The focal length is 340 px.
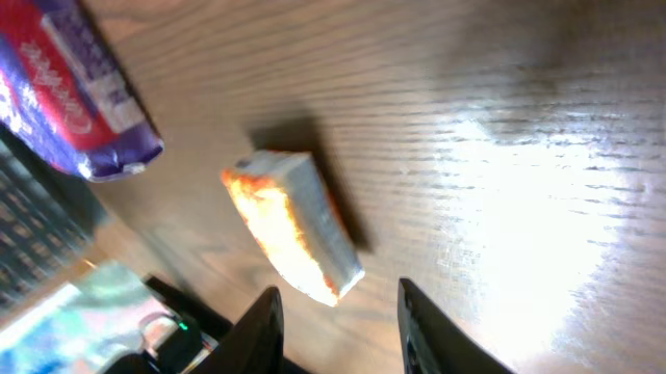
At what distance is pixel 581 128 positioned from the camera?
0.282 feet

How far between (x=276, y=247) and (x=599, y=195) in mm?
124

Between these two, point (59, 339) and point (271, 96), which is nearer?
point (271, 96)

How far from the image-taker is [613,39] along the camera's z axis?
73 mm

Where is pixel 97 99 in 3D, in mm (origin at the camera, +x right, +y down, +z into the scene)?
(-148, -55, 213)

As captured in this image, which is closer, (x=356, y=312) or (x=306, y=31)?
(x=306, y=31)

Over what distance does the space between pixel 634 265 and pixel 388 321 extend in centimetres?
13.6

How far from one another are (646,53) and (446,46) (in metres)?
0.04

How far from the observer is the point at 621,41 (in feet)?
0.24

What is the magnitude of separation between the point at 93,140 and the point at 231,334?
20.8 cm

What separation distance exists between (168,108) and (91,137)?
0.05 metres

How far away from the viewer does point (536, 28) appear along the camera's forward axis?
79 millimetres

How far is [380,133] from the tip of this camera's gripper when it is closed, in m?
0.07

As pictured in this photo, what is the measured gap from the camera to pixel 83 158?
21.3 centimetres

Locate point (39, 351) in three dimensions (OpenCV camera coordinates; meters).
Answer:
(-0.751, 0.430, 0.865)

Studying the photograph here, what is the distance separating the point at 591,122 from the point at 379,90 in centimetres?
6.0

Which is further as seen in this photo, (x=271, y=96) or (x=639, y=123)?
(x=271, y=96)

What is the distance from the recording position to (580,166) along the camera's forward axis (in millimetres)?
91

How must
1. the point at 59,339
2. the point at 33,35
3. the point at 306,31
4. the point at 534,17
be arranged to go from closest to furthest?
the point at 534,17 < the point at 306,31 < the point at 33,35 < the point at 59,339

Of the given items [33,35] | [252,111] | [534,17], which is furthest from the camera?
[33,35]

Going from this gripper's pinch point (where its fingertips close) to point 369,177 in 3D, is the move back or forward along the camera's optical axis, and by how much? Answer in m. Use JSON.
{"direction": "forward", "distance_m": 0.048}

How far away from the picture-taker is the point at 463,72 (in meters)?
0.10

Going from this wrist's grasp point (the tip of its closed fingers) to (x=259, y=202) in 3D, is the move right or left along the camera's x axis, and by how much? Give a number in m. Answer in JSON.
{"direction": "left", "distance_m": 0.030}

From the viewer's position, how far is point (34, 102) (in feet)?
0.63

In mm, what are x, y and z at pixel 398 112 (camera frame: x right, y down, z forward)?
(23, -25, 115)

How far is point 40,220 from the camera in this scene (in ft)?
1.57

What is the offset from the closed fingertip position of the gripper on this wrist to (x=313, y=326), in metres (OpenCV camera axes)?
(-0.014, 0.088, 0.197)
